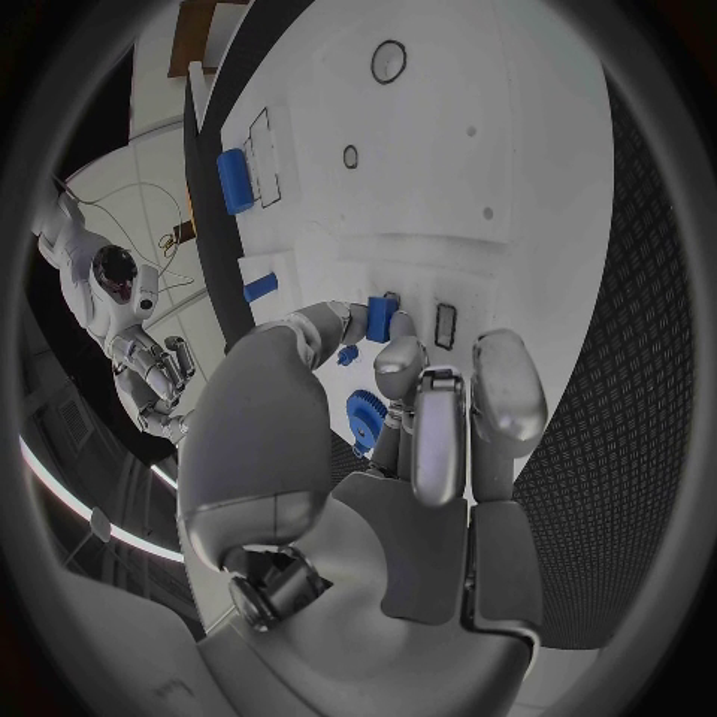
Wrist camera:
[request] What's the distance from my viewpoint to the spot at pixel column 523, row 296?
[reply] 7.5 cm.
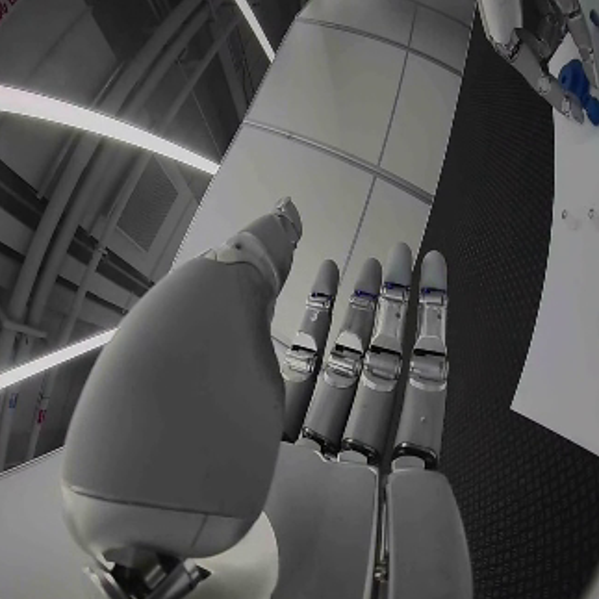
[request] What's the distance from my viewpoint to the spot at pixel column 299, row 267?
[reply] 119.9 cm.
